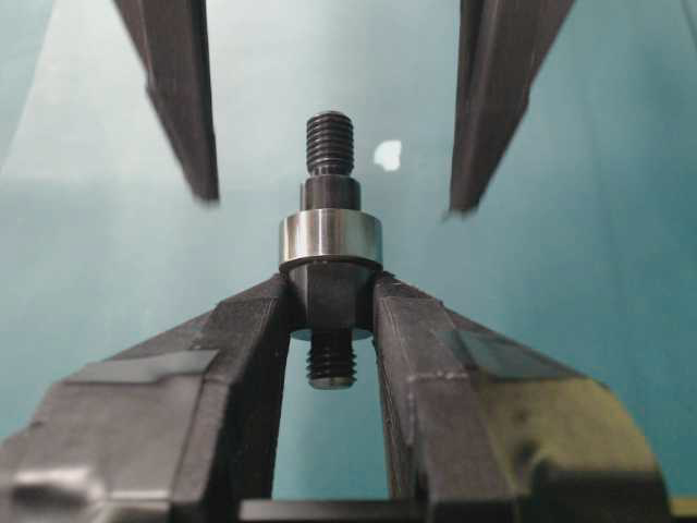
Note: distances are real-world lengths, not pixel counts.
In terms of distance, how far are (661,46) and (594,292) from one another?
10.7cm

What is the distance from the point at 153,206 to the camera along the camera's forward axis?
29.7 centimetres

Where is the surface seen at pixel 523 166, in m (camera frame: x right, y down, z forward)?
(0.070, -0.042, 0.278)

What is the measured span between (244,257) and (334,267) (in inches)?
5.36

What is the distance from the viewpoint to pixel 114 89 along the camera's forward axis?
0.320 m

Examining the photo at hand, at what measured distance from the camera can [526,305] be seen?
0.268 metres

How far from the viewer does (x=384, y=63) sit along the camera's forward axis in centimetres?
30.7

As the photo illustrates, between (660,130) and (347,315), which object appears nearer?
(347,315)

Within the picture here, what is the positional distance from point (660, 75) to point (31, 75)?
10.72 inches

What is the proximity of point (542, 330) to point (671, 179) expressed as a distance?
76 mm

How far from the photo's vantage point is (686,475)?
24.6cm

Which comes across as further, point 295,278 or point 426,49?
point 426,49

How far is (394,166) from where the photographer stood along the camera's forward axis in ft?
0.938

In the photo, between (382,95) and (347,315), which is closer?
(347,315)

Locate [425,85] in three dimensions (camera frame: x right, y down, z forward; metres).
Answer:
(0.034, -0.079, 0.300)

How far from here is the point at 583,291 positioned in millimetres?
266

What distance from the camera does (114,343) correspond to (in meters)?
0.277

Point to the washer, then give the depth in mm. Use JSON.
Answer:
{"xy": [329, 239], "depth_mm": 157}

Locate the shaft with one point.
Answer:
[329, 208]
